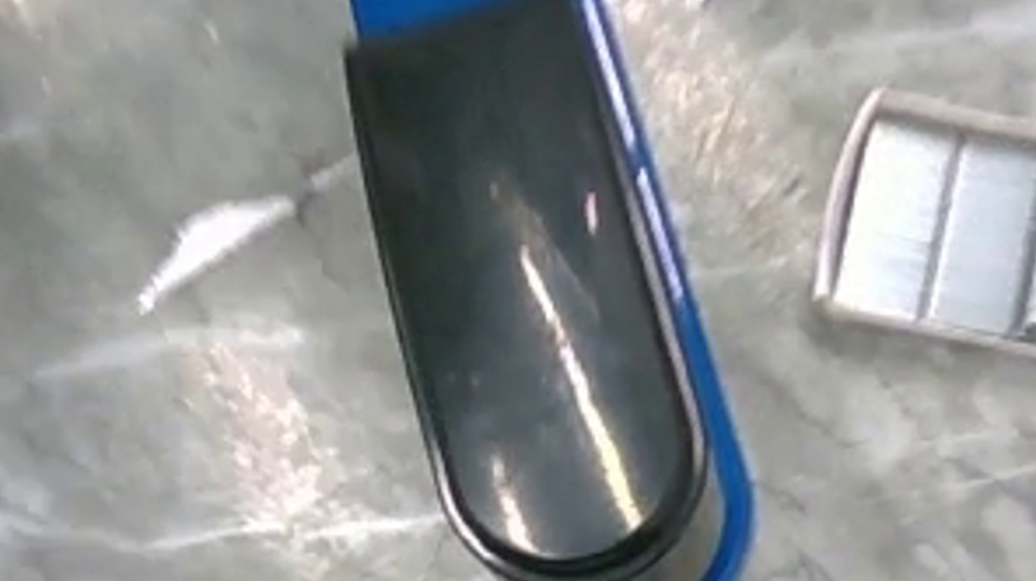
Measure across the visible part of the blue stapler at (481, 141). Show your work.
Real size ≈ 2.8 cm
Opposite edges: (366, 177), (630, 97)
Apparent size = √((630 - 366)² + (177 - 97)²) = 276 px
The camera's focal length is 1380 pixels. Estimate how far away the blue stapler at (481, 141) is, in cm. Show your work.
Depth = focal length × real size / apparent size = 1380 × 2.8 / 276 = 14.0 cm
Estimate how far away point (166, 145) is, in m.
0.20
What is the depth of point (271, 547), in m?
0.20
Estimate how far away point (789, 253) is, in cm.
19.9
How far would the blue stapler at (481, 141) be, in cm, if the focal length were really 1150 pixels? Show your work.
Depth = focal length × real size / apparent size = 1150 × 2.8 / 276 = 11.7 cm
